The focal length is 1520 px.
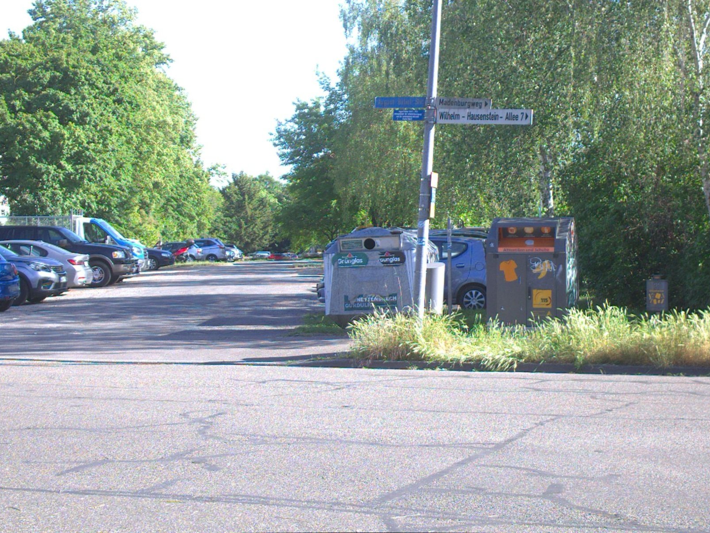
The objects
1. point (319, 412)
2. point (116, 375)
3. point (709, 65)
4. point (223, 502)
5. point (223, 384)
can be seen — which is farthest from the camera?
point (709, 65)

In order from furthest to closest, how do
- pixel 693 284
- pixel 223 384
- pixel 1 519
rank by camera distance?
1. pixel 693 284
2. pixel 223 384
3. pixel 1 519

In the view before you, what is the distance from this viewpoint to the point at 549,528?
8.20 m

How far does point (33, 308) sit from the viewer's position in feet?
105

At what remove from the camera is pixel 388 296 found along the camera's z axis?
77.4 ft

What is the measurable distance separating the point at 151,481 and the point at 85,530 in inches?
71.5

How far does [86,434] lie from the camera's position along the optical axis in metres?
12.2

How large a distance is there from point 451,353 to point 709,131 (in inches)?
261

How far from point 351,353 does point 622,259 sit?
8.56 m

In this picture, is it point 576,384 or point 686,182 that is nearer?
point 576,384

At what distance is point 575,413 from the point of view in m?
13.4

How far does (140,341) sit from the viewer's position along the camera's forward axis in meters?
23.6

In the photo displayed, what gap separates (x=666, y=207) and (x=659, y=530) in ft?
54.4

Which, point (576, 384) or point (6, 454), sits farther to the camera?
point (576, 384)

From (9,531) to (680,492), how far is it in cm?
396

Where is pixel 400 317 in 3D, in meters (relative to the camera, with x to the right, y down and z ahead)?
(0.62, 0.69, 20.41)

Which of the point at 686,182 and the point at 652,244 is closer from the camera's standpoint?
the point at 686,182

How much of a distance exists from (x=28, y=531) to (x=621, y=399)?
328 inches

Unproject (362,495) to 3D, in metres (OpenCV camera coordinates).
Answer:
(0.04, 1.36, 9.15)

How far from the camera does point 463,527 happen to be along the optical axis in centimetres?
817

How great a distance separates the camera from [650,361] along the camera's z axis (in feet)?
61.5

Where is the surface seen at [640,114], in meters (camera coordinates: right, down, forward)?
(5.24, -2.76, 27.84)

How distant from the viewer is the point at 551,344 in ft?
66.5
